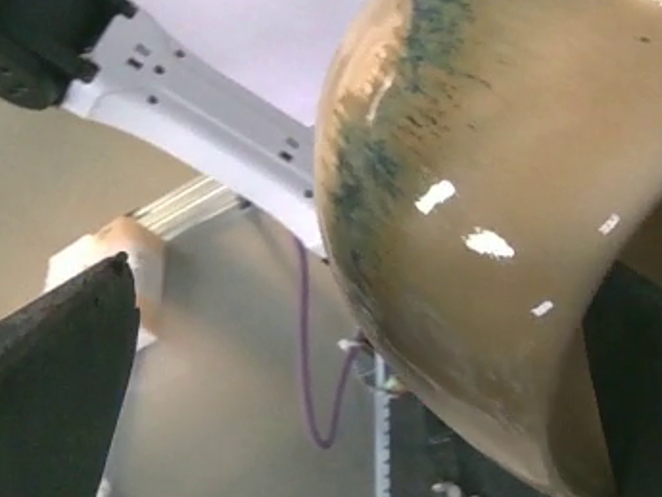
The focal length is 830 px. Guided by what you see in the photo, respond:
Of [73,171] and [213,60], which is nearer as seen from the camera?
[213,60]

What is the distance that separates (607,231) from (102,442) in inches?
3.24

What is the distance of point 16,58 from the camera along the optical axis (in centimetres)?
44.3

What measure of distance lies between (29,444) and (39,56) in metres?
0.392

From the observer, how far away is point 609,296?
131 mm

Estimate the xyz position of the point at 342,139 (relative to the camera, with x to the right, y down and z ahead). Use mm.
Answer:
(2, -17, 126)

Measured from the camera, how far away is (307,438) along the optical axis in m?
0.675

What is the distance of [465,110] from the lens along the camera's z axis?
106 mm

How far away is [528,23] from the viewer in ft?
0.337

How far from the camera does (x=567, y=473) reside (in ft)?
0.396

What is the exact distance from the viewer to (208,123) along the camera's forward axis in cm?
49.2

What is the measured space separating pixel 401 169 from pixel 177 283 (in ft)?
2.741

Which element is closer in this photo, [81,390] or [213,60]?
[81,390]

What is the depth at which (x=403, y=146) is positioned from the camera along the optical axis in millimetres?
113

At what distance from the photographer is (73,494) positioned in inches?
4.68

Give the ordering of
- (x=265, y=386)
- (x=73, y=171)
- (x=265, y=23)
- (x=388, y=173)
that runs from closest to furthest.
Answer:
1. (x=388, y=173)
2. (x=265, y=386)
3. (x=265, y=23)
4. (x=73, y=171)

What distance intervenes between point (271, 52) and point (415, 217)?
75.4 centimetres

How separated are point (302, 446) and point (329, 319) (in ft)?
0.370

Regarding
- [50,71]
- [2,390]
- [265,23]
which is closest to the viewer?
[2,390]

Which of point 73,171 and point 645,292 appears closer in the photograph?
point 645,292

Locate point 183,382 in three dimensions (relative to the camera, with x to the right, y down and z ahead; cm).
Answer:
(-14.2, 12.8, 82.4)

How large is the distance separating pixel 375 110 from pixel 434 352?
3.6 cm

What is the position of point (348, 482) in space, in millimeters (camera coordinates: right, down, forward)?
(14, 170, 625)
